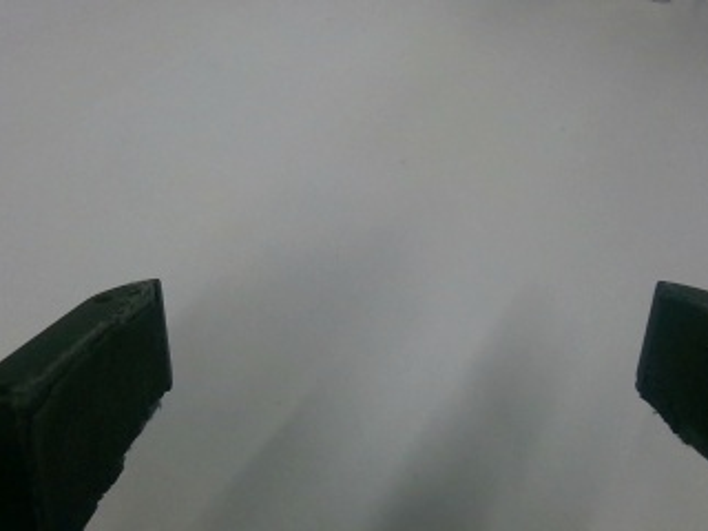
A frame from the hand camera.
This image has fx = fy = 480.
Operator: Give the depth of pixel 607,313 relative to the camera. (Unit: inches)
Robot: Pixel 607,313 sits about 6.2 in away.
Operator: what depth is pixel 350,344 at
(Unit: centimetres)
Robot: Close to 14.8 cm.
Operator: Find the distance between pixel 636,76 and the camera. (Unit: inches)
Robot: Its depth is about 9.0 in.
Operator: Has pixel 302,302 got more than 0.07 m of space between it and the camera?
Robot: Yep
